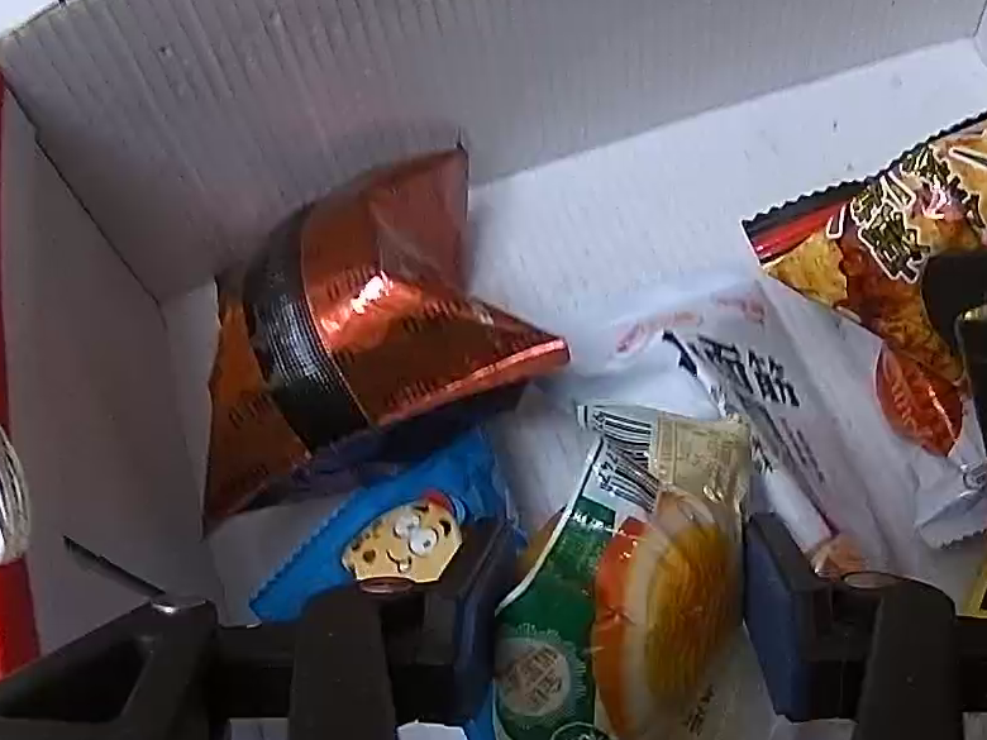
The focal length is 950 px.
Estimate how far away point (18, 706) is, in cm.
6.9
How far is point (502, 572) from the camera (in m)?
0.122
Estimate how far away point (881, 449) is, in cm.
22.1
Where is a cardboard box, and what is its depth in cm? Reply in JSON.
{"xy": [668, 20], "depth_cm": 23.6}
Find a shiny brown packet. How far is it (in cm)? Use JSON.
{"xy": [358, 352], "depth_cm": 17.5}
